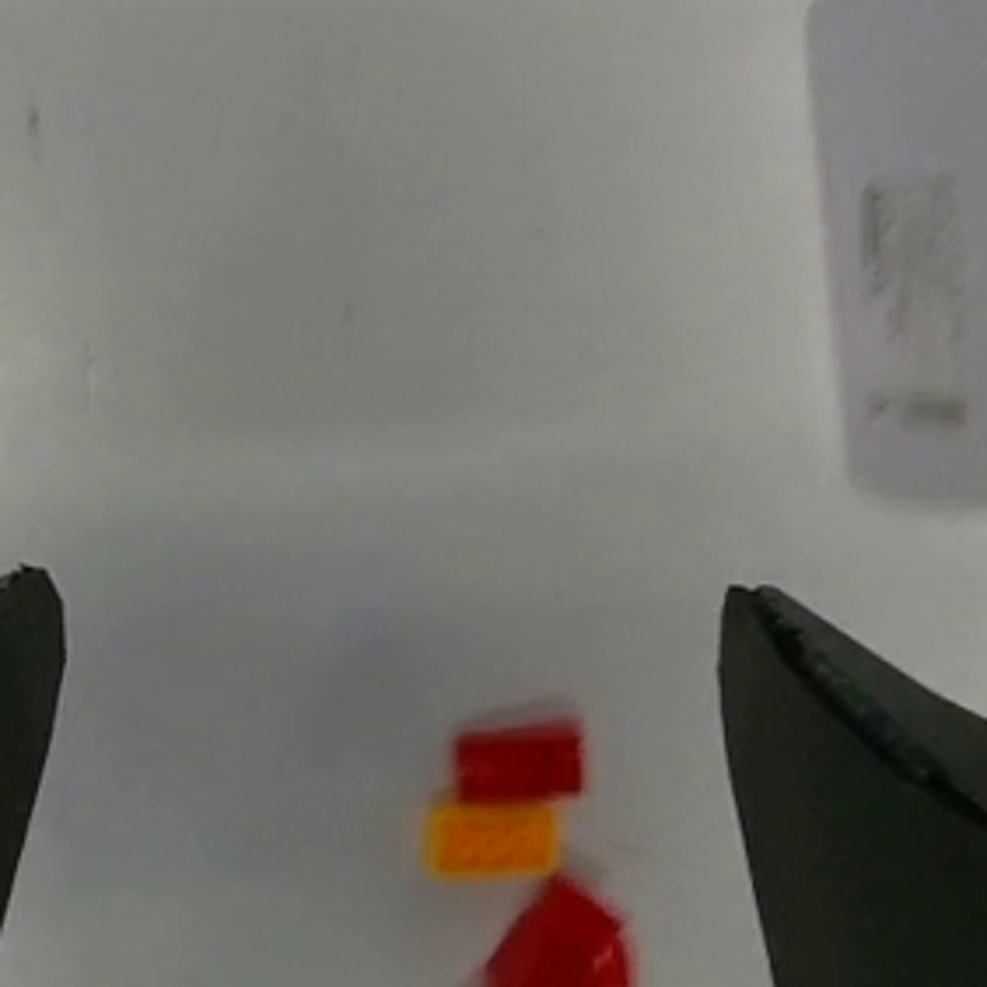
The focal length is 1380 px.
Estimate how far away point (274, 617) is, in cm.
33.3
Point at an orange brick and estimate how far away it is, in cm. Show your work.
Position in the image: (491, 838)
Endpoints: (425, 840), (561, 840)
Span in pixels = 561 − 425 = 136 px
Physical span ≈ 3.5 cm
Depth = focal length × physical span ÷ span in pixels = 1380 × 3.5 ÷ 136 = 35.5 cm
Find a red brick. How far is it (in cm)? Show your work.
Position in the image: (523, 757)
Endpoints: (454, 770), (583, 756)
Span in pixels = √((583 − 454)² + (770 − 756)²) = 130 px
Physical span ≈ 3.3 cm
Depth = focal length × physical span ÷ span in pixels = 1380 × 3.3 ÷ 130 = 35.0 cm
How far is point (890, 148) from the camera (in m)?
0.350
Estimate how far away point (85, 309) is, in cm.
32.1
